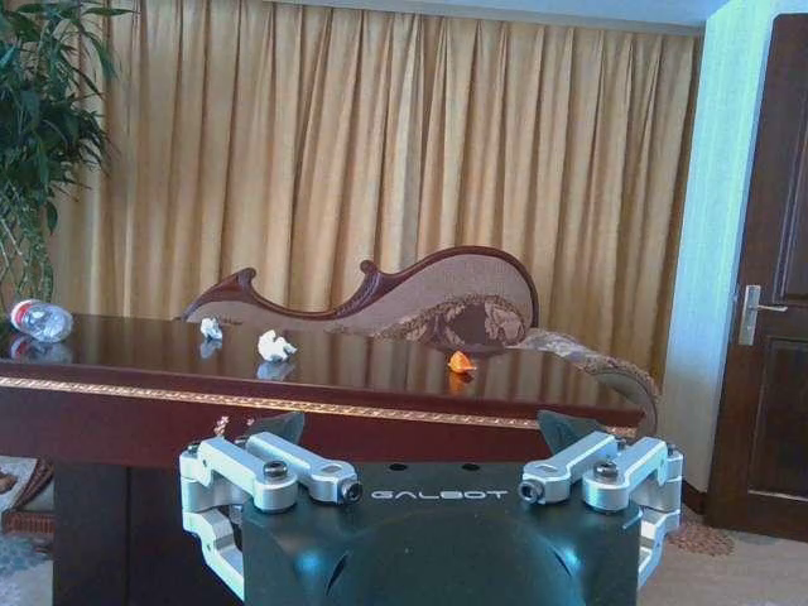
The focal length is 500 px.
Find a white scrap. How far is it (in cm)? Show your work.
Position in the image: (273, 347)
Endpoints: (260, 338), (286, 358)
Size in the image = √((286 − 260)² + (358 − 338)²) = 33 px
Actual size ≈ 5.5 cm
Distance from the camera = focal length × actual size / size in the image = 500 × 5.5 / 33 = 83.3 cm
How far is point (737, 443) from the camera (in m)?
1.988
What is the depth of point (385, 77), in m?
2.760
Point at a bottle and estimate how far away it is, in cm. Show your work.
Position in the image: (38, 318)
Endpoints: (35, 339), (47, 303)
Size in the image = √((47 − 35)² + (339 − 303)²) = 38 px
Actual size ≈ 6.4 cm
Distance from the camera = focal length × actual size / size in the image = 500 × 6.4 / 38 = 84.2 cm
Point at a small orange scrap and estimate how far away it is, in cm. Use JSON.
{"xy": [461, 365], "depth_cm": 84.3}
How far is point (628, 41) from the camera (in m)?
2.778
